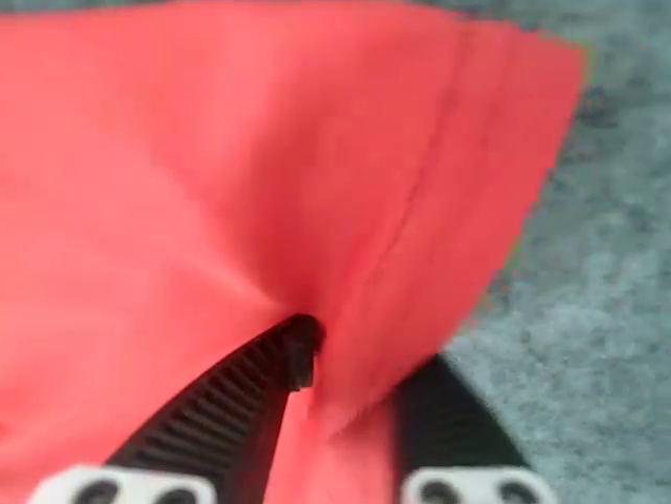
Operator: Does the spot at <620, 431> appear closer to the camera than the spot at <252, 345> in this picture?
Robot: no
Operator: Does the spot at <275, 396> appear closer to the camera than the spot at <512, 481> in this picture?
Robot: no
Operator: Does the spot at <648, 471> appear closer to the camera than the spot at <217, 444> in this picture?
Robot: no
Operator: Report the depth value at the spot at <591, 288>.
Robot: 11.7 centimeters
